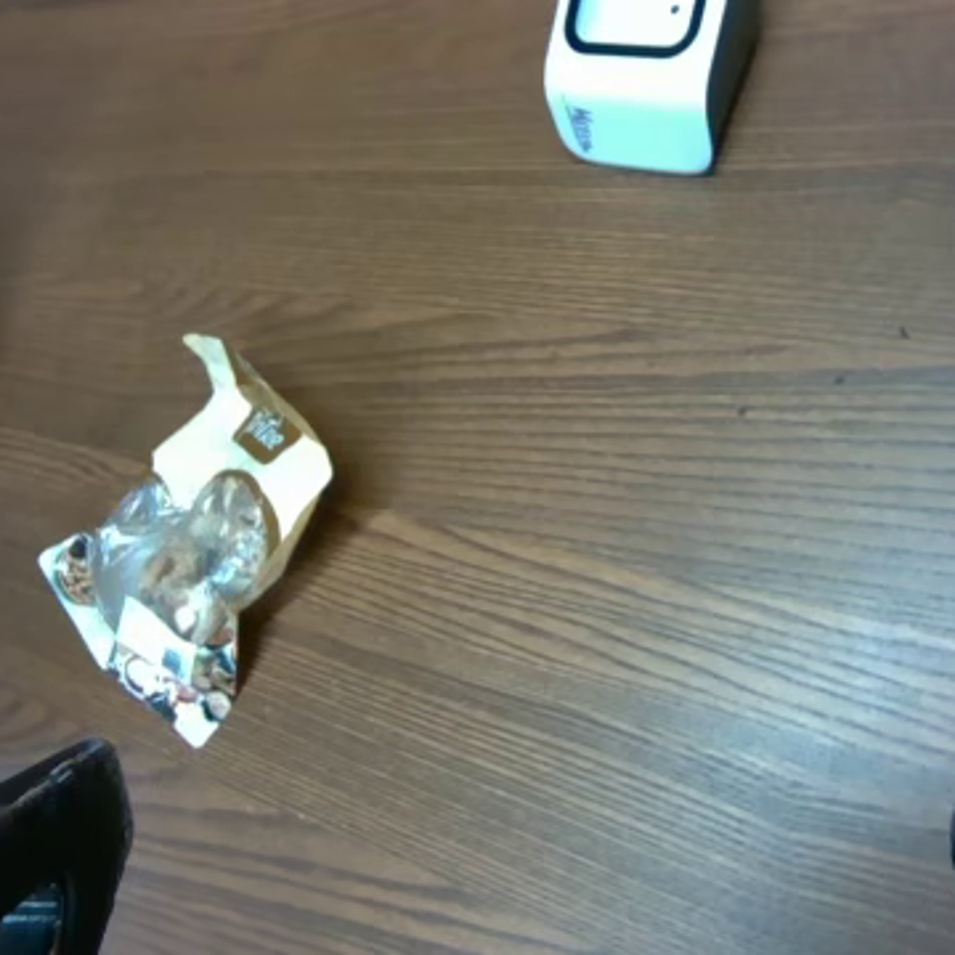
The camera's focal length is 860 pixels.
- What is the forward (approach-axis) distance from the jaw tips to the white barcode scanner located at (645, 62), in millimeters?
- 387 mm
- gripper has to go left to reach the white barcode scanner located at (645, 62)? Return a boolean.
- False
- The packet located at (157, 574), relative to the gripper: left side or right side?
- Left
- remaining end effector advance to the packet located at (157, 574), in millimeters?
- 328 mm
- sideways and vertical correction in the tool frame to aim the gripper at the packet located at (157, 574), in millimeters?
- Left by 208 mm, then down by 172 mm
